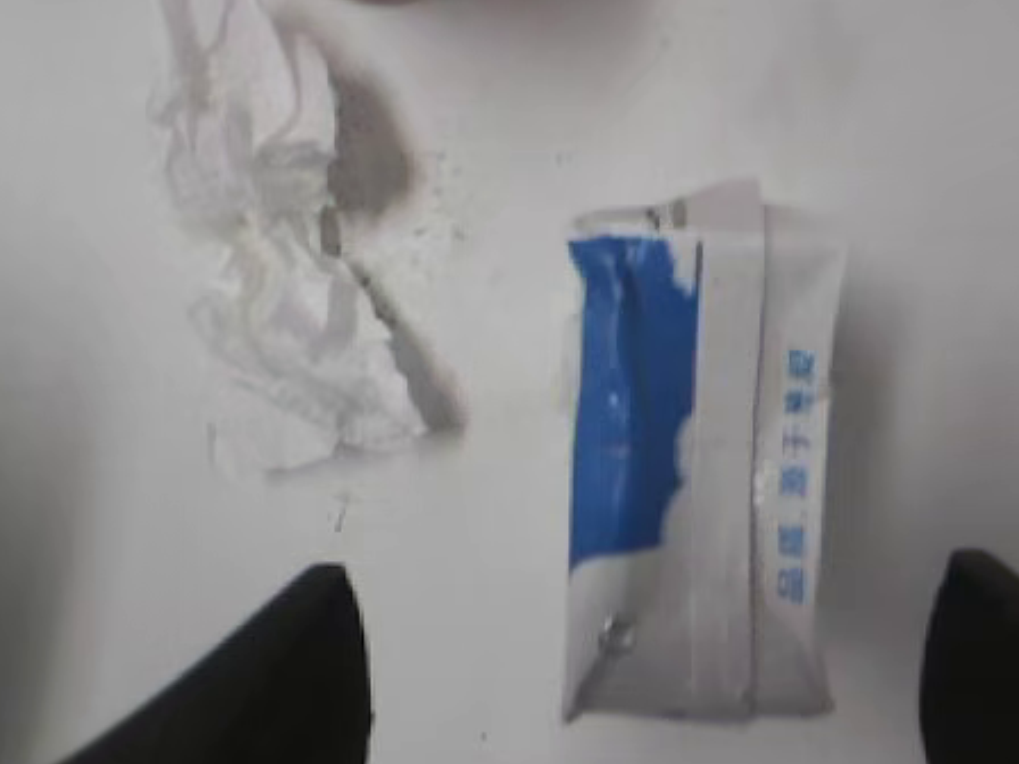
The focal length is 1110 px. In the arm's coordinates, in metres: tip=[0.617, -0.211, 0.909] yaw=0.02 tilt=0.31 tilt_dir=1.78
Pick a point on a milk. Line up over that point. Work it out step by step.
Milk: at (690, 485)
Going straight down, the gripper lands at: (656, 595)
Offset right in the image ≈ 0.004 m
Offset up in the image ≈ 0.014 m
Image right, in the arm's axes = (cos(yaw), sin(yaw)) = (cos(0.02), sin(0.02)) = (1.000, 0.020)
Image up, in the arm's axes = (-sin(yaw), cos(yaw)) = (-0.020, 1.000)
Move = offset right · image right + offset up · image up = 0.004 · (1.000, 0.020) + 0.014 · (-0.020, 1.000) = (0.004, 0.014) m
Target = tip + move = (0.617, -0.211) + (0.004, 0.014) = (0.621, -0.197) m
Length of the move = √(0.004² + 0.014²) = 0.015 m
Lined up before moving (within 0.02 m)? 0.015 < 0.02, so yes
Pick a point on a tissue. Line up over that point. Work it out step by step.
Tissue: at (271, 280)
Going straight down, the gripper lands at: (656, 595)
Offset right in the image ≈ -0.079 m
Offset up in the image ≈ 0.041 m
Image right, in the arm's axes = (cos(yaw), sin(yaw)) = (cos(0.02), sin(0.02)) = (1.000, 0.020)
Image up, in the arm's axes = (-sin(yaw), cos(yaw)) = (-0.020, 1.000)
Move = offset right · image right + offset up · image up = -0.079 · (1.000, 0.020) + 0.041 · (-0.020, 1.000) = (-0.080, 0.039) m
Target = tip + move = (0.617, -0.211) + (-0.080, 0.039) = (0.537, -0.172) m
Length of the move = √((-0.080)² + 0.039²) = 0.089 m
Lined up before moving (within 0.02 m)? 0.089 ≥ 0.02, so no
